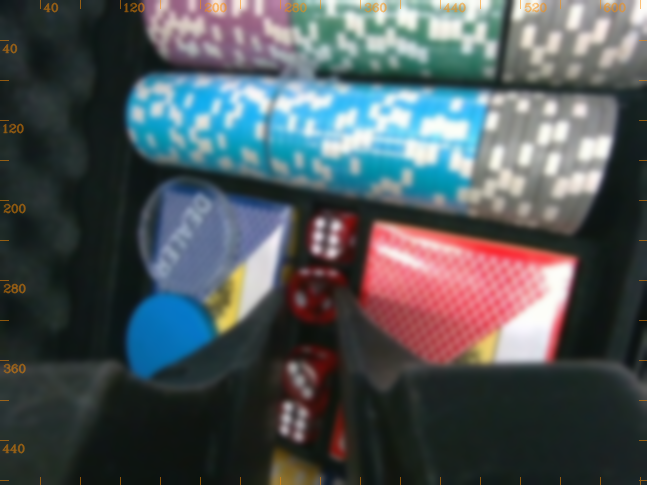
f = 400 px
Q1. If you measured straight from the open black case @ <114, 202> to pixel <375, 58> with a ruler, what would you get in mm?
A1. approx. 124 millimetres

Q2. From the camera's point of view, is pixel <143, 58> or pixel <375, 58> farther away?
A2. pixel <143, 58>

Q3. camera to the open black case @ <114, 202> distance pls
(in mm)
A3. approx. 171 millimetres

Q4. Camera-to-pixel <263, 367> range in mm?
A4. approx. 95 millimetres

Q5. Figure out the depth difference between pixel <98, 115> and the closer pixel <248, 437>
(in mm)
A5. approx. 95 millimetres

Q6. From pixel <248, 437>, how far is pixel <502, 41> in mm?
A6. approx. 126 millimetres

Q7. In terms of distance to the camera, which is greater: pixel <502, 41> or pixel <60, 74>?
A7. pixel <60, 74>

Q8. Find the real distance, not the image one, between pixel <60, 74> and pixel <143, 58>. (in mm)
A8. approx. 34 millimetres

